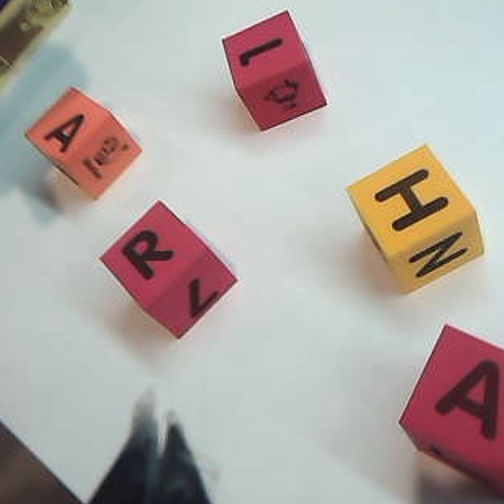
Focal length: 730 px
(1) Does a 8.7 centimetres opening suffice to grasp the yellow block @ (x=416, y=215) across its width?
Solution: Yes.
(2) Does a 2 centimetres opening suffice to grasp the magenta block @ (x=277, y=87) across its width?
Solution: No.
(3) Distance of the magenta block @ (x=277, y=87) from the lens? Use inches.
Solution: 18.8 inches.
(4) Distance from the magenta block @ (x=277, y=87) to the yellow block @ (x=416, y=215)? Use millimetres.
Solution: 141 millimetres.
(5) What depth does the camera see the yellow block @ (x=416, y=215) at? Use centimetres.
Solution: 37.8 centimetres.
